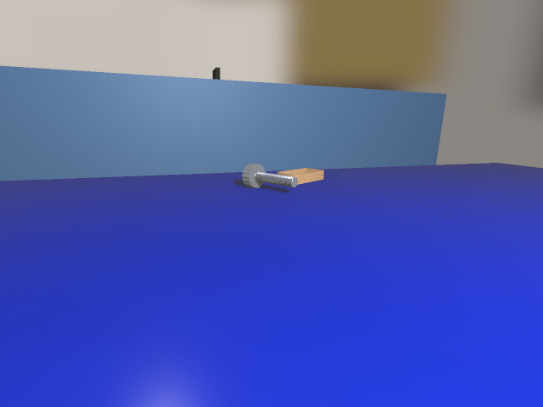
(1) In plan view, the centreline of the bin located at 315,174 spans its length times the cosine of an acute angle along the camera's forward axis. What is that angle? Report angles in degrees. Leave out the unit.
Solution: 44
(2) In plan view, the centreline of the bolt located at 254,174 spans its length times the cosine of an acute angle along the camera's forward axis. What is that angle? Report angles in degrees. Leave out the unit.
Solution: 50
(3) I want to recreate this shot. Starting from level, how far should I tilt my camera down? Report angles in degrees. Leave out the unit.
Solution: 15
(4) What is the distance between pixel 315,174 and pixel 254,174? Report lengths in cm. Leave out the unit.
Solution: 16.4
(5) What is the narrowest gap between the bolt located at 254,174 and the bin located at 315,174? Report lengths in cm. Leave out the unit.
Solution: 5.8
